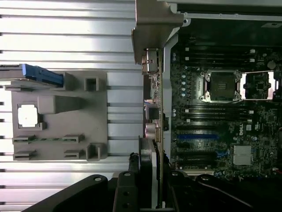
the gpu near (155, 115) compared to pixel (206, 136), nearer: the gpu near (155, 115)
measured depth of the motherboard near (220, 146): 401 mm
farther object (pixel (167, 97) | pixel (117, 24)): pixel (117, 24)
